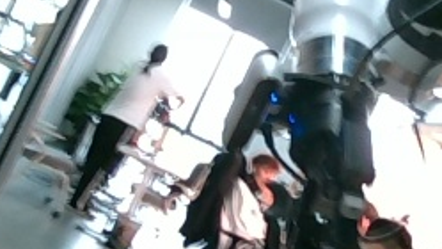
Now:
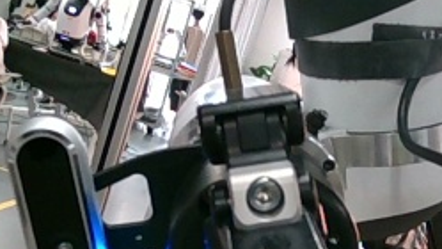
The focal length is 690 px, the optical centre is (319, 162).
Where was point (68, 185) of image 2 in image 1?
moved
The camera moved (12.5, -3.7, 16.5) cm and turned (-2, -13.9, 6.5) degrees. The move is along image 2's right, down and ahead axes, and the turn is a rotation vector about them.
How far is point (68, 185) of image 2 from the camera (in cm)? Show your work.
In image 1: it moved, so can't triangulate
Depth: about 21.2 cm
